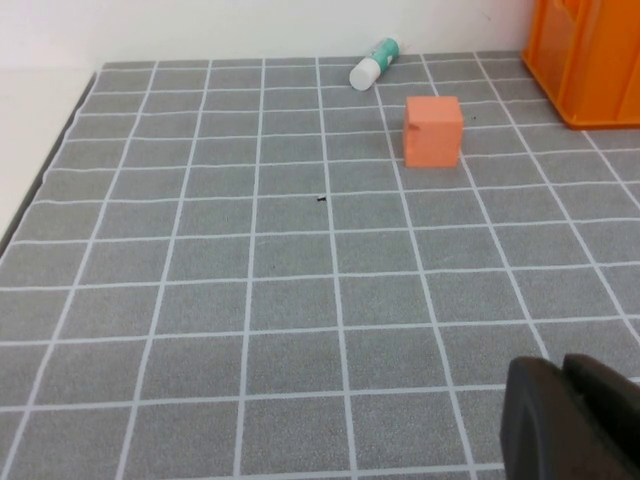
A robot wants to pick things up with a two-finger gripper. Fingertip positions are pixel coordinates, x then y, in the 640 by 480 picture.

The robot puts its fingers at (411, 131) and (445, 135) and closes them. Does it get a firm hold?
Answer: No

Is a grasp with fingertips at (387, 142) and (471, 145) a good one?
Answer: Yes

